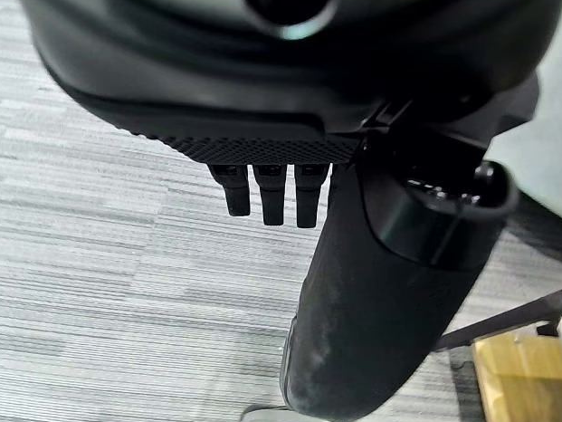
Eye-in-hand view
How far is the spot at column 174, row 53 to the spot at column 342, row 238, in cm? 4.9 centimetres
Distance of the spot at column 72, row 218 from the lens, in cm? 60.3 centimetres
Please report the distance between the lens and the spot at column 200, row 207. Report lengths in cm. 64.6 centimetres
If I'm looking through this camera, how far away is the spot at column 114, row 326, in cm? 50.8 centimetres
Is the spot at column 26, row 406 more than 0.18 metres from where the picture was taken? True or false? true
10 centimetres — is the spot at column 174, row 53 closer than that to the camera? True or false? true
